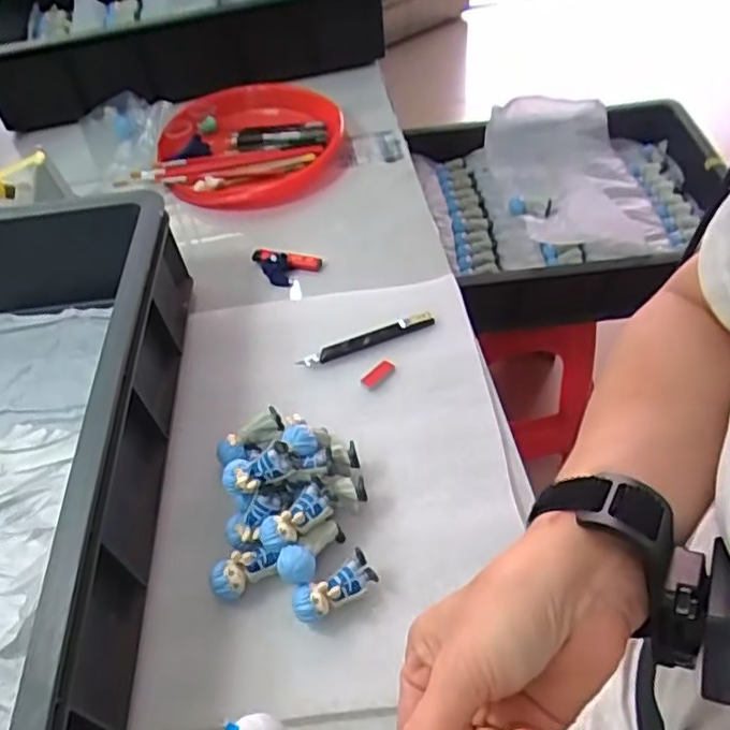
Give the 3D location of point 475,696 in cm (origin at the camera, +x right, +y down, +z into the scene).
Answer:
(3.8, 11.5, 23.4)

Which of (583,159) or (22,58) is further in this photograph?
(583,159)

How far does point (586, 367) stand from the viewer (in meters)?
1.168

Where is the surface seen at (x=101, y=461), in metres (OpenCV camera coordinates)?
(-0.190, 0.069, 0.483)

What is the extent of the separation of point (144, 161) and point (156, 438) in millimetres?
471

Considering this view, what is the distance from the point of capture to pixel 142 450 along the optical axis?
560 millimetres

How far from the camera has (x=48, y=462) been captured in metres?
0.597

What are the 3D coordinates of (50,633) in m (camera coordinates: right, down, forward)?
(-0.180, 0.154, 0.385)

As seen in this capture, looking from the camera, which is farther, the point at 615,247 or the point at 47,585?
the point at 615,247

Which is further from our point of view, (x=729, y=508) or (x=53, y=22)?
(x=53, y=22)

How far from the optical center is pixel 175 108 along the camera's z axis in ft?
3.017

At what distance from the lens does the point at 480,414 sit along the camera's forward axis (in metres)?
0.589

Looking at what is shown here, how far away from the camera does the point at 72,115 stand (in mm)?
1003

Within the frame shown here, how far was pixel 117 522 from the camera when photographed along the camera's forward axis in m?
0.479

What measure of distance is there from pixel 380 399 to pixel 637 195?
0.638m

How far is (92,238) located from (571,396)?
85.2cm

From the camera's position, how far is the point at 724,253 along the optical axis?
31.0 cm

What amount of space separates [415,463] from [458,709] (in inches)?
13.59

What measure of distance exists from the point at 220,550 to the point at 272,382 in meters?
0.166

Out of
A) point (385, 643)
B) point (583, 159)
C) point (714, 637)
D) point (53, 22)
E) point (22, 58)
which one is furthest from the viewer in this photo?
point (53, 22)

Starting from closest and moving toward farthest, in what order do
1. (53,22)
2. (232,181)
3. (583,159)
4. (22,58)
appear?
(232,181) < (22,58) < (583,159) < (53,22)

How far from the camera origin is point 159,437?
23.11 inches

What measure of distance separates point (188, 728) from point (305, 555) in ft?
0.446
